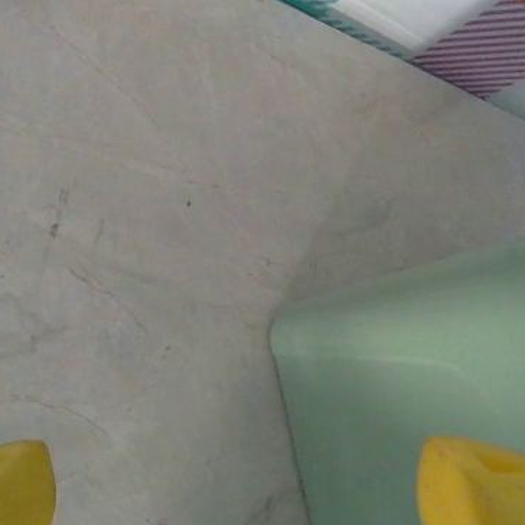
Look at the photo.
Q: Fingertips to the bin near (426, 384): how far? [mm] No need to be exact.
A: The bin near (426, 384) is 136 mm away.
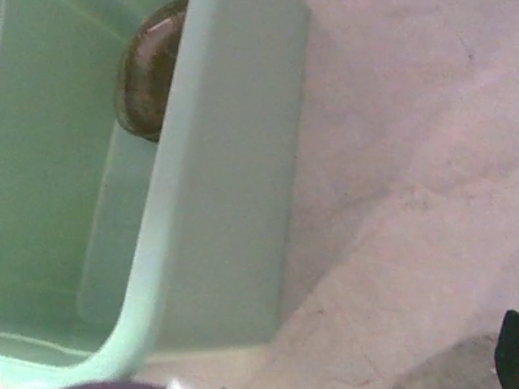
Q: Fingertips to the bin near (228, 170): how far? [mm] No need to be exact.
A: The bin is 200 mm away.
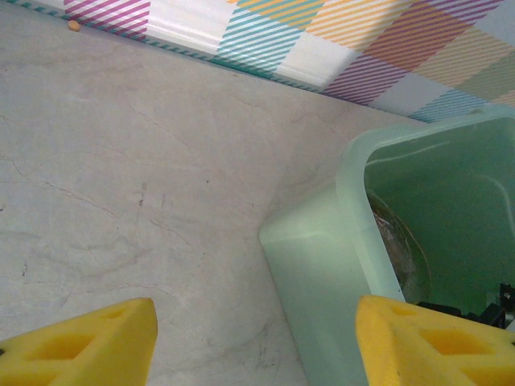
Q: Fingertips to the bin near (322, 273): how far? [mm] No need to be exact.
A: The bin near (322, 273) is 161 mm away.
